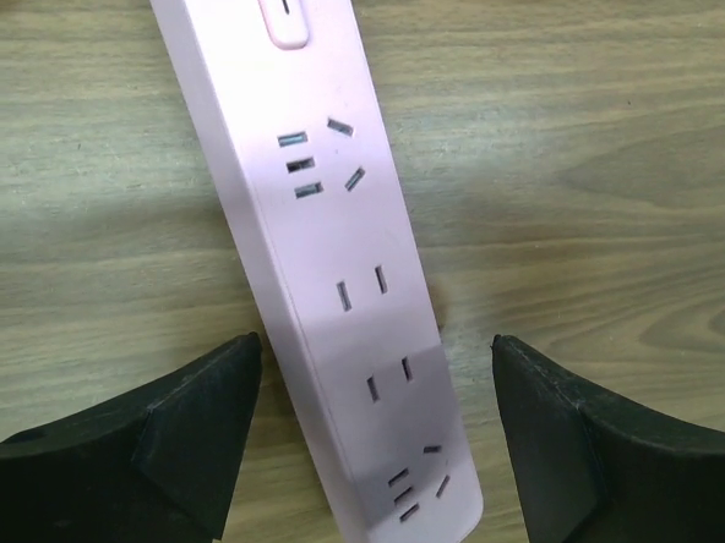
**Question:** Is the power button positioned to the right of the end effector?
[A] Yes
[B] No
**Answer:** B

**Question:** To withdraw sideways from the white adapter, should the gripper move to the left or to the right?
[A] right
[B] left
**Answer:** A

